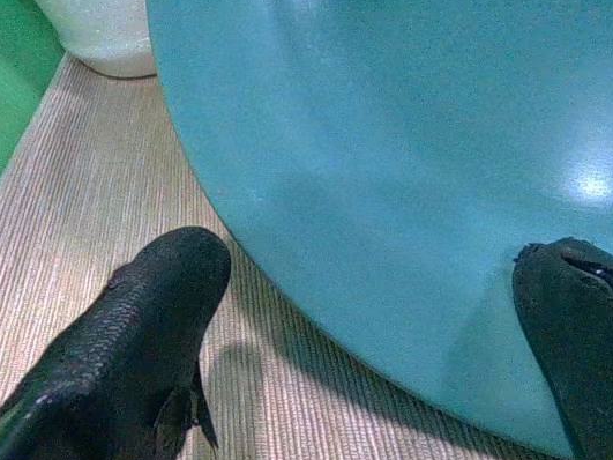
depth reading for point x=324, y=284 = 102 mm
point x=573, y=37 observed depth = 111 mm
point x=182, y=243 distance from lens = 90 mm
